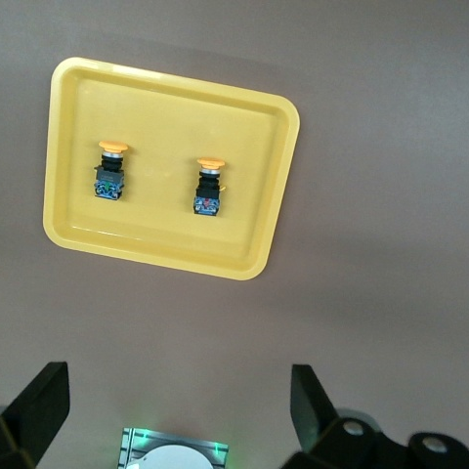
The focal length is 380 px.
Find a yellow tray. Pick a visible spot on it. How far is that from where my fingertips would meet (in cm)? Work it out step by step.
Where the fingertips would meet: at (184, 373), depth ~ 16.4 cm
Yellow tray: at (173, 121), depth ~ 53.2 cm
Forward = object depth - fingertip depth = 53.2 - 16.4 = 36.8 cm
Right of the fingertips ~ -4.0 cm
Down from the fingertips ~ -22.1 cm
Straight-line distance = sqrt(forward**2 + right**2 + down**2) = sqrt(36.8**2 + (-4.0)**2 + (-22.1)**2) = 43.1 cm
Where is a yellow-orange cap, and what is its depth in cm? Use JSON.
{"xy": [112, 147], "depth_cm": 52.1}
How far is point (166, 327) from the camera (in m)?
0.622
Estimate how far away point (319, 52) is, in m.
0.498
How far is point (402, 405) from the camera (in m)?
0.649
